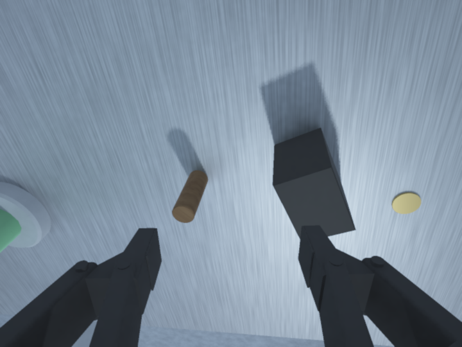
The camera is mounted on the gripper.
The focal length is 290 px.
<question>Give the horizontal offset in the image from the fingertips to the coin located at (406, 203).
A) 167 millimeters right
B) 167 millimeters left</question>
<answer>A</answer>
<question>Give the horizontal offset in the image from the fingertips to the cylinder located at (190, 197).
A) 33 millimeters right
B) 33 millimeters left</question>
<answer>B</answer>
<question>Give the horizontal offset in the image from the fingertips to the block located at (310, 184).
A) 57 millimeters right
B) 57 millimeters left</question>
<answer>A</answer>
<question>Give the horizontal offset in the image from the fingertips to point (208, 209).
A) 22 millimeters left
B) 22 millimeters right</question>
<answer>A</answer>
